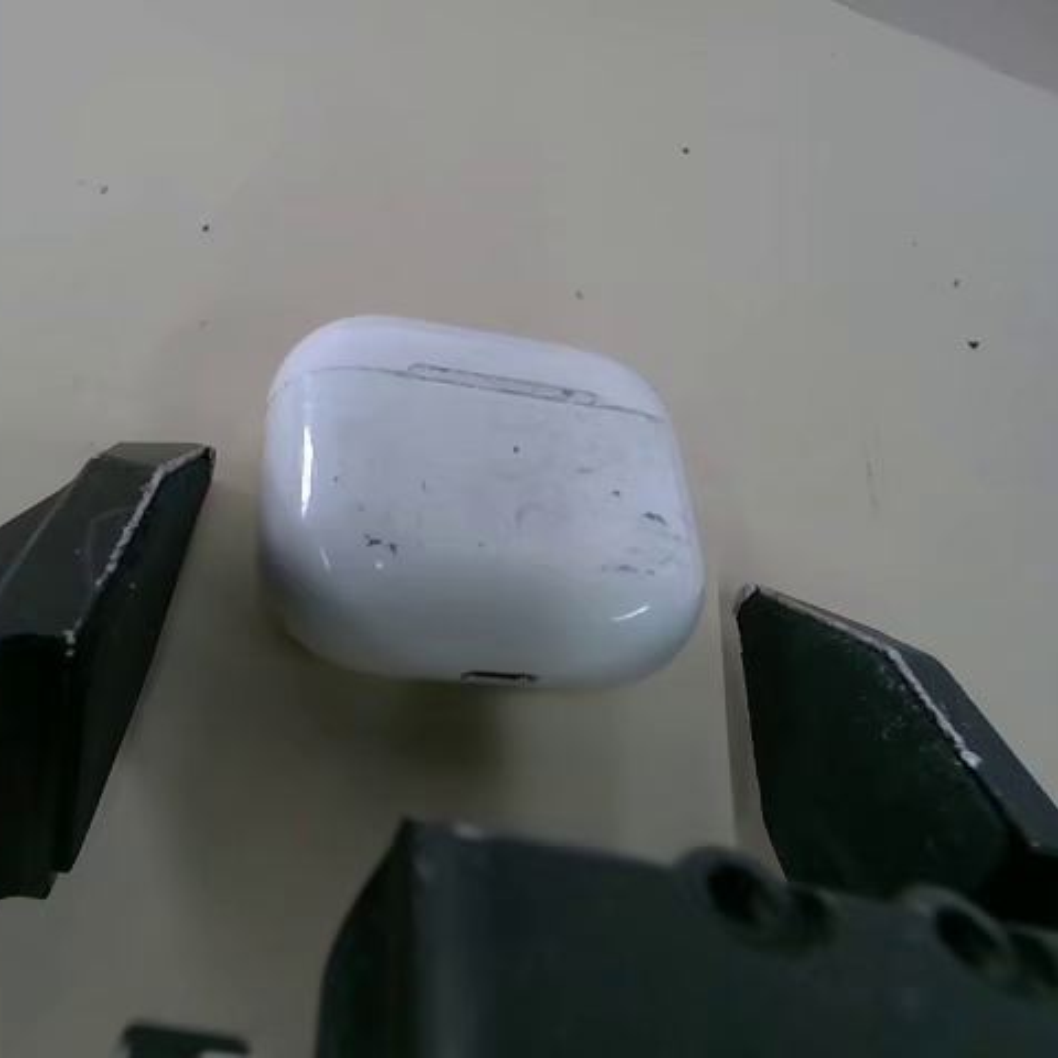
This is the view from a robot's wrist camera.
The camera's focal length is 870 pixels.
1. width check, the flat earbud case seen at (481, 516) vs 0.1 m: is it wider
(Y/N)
N
